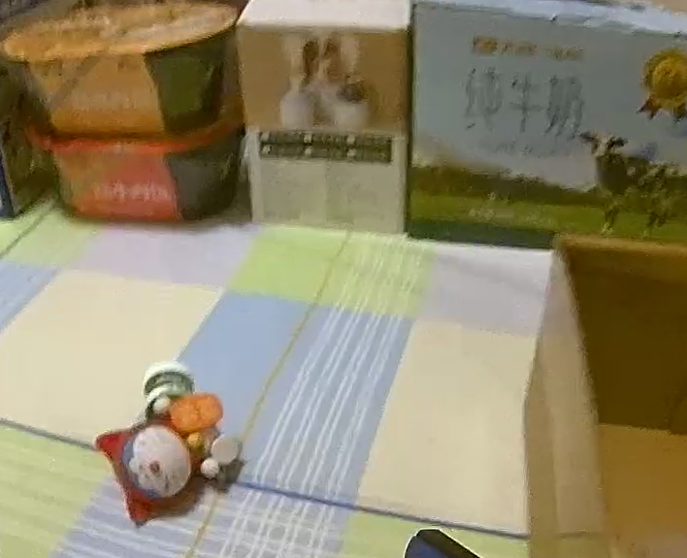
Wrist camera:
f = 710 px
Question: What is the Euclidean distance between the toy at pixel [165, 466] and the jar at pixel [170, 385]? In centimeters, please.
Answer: 6.3 centimeters.

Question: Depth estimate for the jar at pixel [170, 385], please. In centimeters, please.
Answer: 40.8 centimeters.

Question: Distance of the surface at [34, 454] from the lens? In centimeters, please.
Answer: 39.5 centimeters.

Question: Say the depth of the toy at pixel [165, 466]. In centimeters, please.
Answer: 35.6 centimeters.

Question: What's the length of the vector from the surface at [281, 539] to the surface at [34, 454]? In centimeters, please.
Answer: 16.0 centimeters.

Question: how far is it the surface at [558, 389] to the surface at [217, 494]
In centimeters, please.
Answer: 18.9 centimeters.

